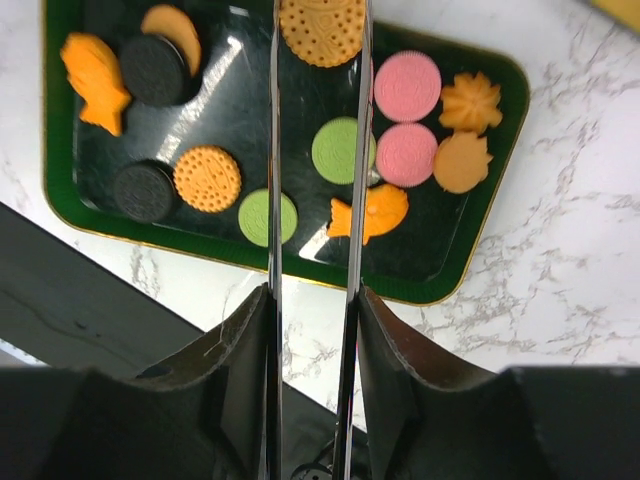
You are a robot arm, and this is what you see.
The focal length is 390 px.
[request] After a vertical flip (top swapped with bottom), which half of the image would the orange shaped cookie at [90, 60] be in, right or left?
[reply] left
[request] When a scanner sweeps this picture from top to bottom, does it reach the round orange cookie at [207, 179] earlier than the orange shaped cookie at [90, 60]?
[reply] no
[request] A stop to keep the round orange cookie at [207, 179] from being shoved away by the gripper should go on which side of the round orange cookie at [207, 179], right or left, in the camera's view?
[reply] left
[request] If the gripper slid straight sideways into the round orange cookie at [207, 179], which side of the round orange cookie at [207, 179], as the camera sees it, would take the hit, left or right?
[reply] right
